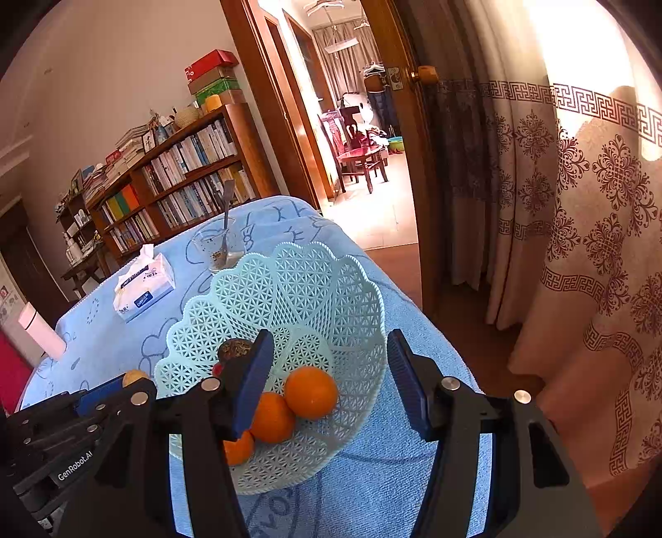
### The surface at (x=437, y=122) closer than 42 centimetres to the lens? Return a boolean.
False

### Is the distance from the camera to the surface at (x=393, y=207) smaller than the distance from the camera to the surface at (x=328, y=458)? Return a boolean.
False

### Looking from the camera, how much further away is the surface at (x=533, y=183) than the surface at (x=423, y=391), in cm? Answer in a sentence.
From the viewpoint, the surface at (x=533, y=183) is farther than the surface at (x=423, y=391) by approximately 40.6 centimetres.

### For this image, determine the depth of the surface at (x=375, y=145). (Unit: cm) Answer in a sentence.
The camera sees the surface at (x=375, y=145) at a depth of 279.0 centimetres.

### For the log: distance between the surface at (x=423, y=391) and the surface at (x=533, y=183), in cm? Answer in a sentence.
The direct distance between the surface at (x=423, y=391) and the surface at (x=533, y=183) works out to 71.1 centimetres.

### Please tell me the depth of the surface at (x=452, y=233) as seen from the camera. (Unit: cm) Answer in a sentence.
From where the picture was taken, the surface at (x=452, y=233) is about 93.5 centimetres away.

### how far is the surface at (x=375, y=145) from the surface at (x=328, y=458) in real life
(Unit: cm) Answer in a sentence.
As the crow flies, the surface at (x=328, y=458) to the surface at (x=375, y=145) is 319.2 centimetres.

